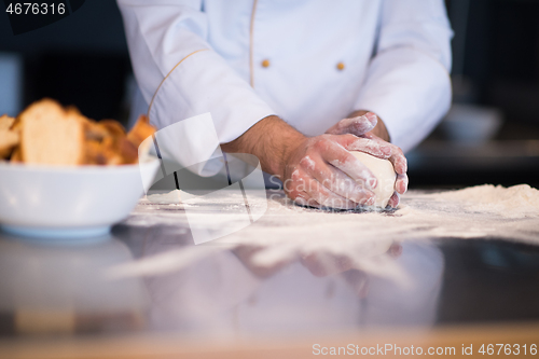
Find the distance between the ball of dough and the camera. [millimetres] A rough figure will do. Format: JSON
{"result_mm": 1057}
